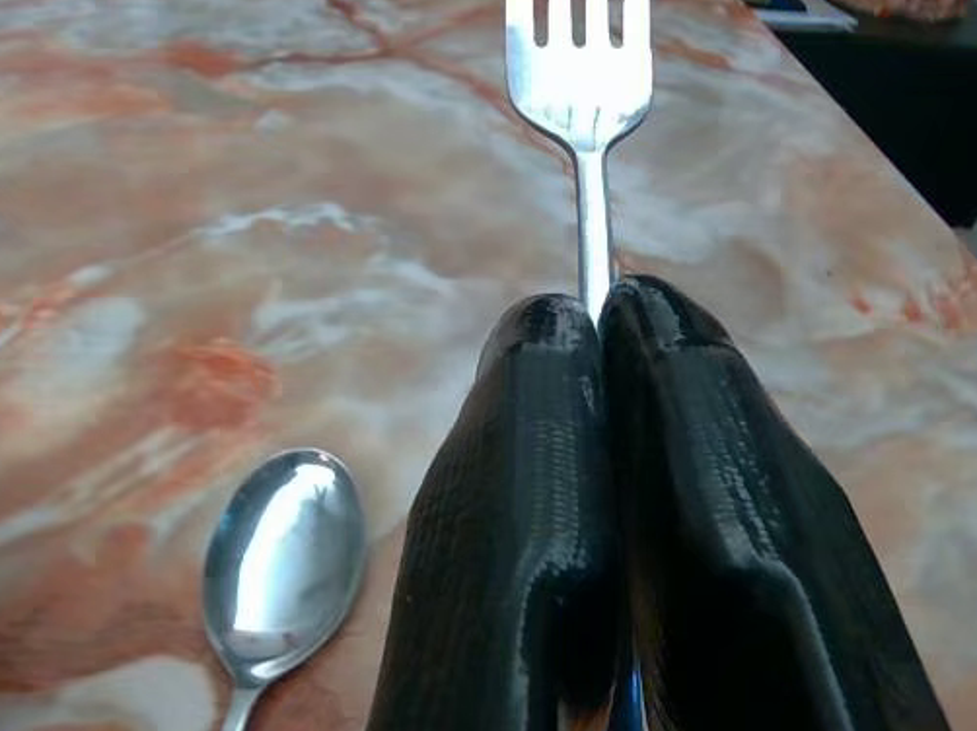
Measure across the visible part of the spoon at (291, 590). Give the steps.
Actual size ≈ 3.9 cm
Edge pixels: (203, 590), (359, 590)
Size in the image = 359 − 203 = 156 px
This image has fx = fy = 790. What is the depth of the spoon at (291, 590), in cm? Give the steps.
Distance = focal length × actual size ÷ size in the image = 790 × 3.9 ÷ 156 = 19.8 cm
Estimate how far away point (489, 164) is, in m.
0.407
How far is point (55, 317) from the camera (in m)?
0.287
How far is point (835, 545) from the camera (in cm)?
6.2
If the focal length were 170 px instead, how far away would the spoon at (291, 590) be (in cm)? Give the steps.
Distance = focal length × actual size ÷ size in the image = 170 × 3.9 ÷ 156 = 4.2 cm
